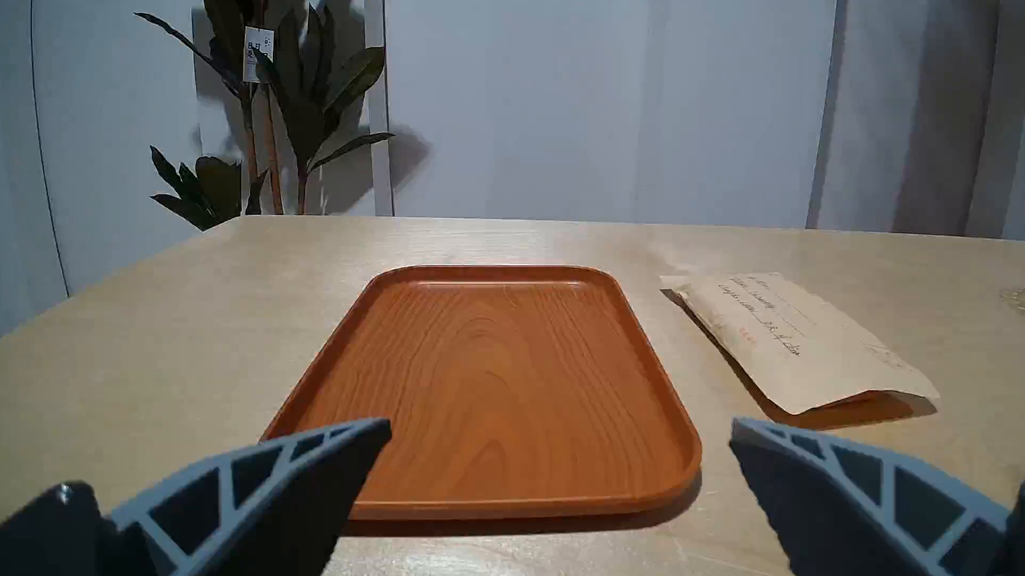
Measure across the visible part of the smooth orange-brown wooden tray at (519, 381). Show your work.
Actual span ≈ 17.3 cm
Edge pixels: (290, 394), (673, 389)
Apparent span = √((673 − 290)² + (394 − 389)²) = 383 px
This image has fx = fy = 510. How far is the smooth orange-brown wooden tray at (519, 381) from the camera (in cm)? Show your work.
Distance from the camera = focal length × actual span ÷ apparent span = 510 × 17.3 ÷ 383 = 23.0 cm
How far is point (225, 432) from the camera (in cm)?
20.9
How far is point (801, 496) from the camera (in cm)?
8.7
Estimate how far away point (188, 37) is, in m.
1.413
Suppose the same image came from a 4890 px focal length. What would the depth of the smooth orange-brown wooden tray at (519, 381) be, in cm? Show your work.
Distance from the camera = focal length × actual span ÷ apparent span = 4890 × 17.3 ÷ 383 = 220.9 cm
